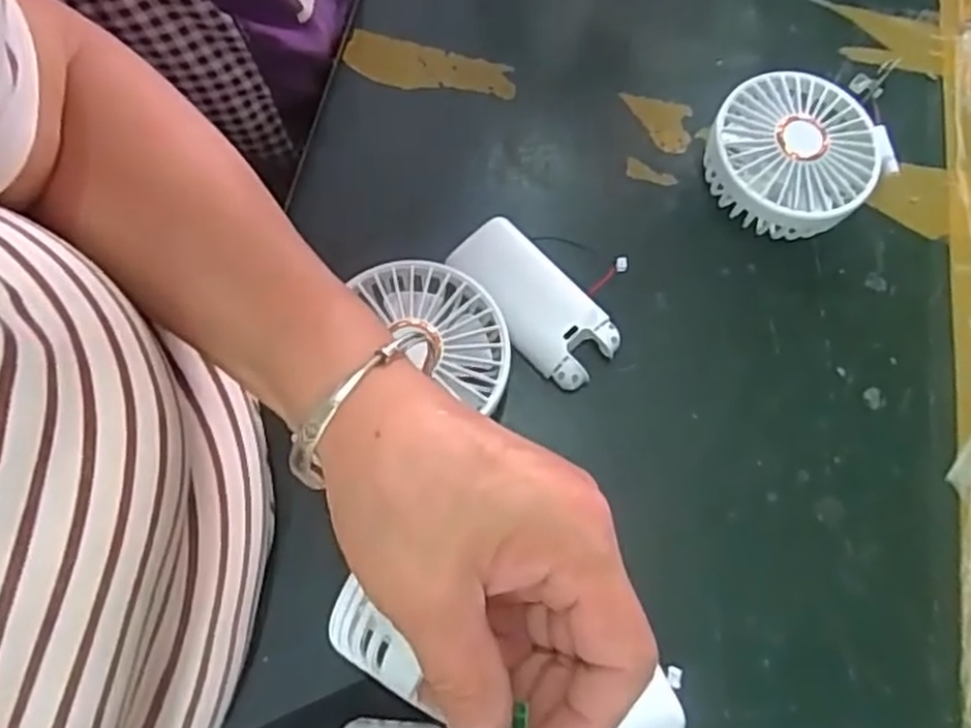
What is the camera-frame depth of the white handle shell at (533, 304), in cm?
38.4
